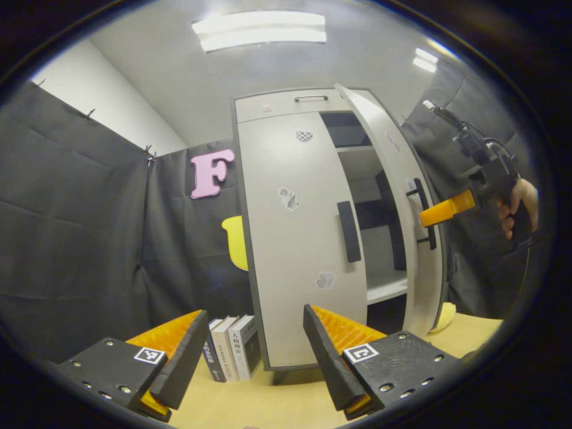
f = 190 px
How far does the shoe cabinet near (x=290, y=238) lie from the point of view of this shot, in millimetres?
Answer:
445 millimetres.
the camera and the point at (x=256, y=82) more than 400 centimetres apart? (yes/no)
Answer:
No.
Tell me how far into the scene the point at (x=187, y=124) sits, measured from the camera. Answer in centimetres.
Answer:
208.2 centimetres.
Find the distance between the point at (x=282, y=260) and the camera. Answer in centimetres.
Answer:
43.5 centimetres.
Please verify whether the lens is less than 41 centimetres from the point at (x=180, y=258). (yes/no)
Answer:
No.
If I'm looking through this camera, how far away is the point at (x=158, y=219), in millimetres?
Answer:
946 millimetres.
